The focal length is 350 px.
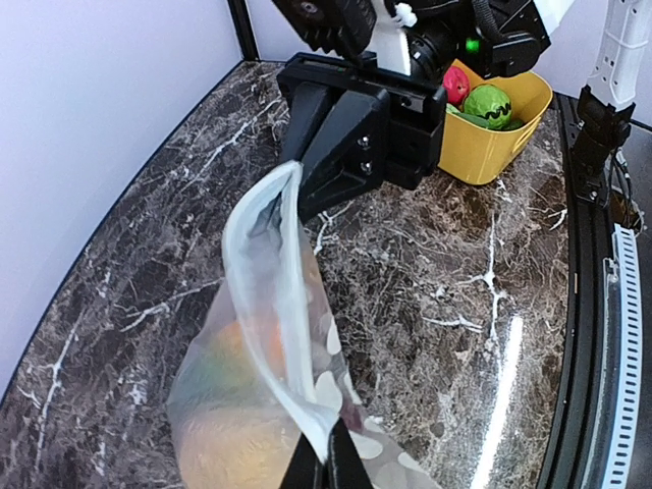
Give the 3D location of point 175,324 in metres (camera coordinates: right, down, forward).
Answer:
(-0.178, 0.098, 0.408)

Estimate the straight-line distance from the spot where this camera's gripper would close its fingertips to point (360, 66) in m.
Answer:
0.174

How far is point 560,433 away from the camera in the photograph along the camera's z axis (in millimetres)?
275

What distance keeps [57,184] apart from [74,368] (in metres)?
0.285

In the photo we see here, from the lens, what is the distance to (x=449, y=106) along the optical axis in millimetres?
502

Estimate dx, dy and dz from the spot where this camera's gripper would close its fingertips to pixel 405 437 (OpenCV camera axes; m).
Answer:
(0.087, 0.139, 0.216)

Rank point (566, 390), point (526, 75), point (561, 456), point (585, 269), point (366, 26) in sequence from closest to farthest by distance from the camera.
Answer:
point (366, 26) < point (561, 456) < point (566, 390) < point (585, 269) < point (526, 75)

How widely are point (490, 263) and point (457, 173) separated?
0.136 metres

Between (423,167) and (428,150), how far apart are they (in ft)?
0.042

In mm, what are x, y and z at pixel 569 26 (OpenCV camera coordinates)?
(489, -424, 458)

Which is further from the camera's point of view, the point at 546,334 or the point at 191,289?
the point at 191,289

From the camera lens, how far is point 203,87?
0.701 m

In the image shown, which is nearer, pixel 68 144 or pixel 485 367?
pixel 485 367

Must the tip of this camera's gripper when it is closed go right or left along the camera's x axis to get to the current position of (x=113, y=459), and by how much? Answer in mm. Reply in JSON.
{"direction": "left", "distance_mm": 249}

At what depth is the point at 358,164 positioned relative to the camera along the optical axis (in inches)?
7.03

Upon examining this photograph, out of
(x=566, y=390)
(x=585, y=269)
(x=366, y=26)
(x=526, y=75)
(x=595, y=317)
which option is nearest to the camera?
(x=366, y=26)

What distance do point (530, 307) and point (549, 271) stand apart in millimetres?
61

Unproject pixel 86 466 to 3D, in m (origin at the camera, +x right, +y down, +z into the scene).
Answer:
(-0.292, 0.278, 0.312)

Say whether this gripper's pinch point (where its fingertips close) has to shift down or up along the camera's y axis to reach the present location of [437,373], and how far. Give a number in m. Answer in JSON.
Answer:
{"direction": "down", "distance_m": 0.081}

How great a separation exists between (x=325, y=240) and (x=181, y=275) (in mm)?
198

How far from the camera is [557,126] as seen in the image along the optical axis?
516mm

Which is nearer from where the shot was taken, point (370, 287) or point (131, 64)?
point (370, 287)

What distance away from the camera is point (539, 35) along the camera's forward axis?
201mm

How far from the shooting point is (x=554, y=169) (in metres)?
0.464

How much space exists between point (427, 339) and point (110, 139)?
0.588 m

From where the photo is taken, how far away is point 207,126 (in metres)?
0.619

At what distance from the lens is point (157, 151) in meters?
0.626
